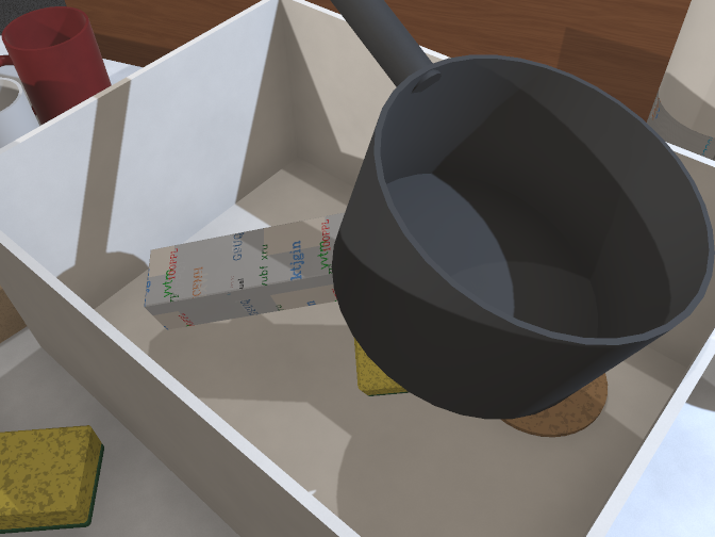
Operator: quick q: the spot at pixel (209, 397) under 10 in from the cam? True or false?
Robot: False
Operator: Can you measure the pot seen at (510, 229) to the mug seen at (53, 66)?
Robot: Around 18.8 in, point to point.
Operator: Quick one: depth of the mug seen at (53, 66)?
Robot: It's roughly 25.1 in from the lens.
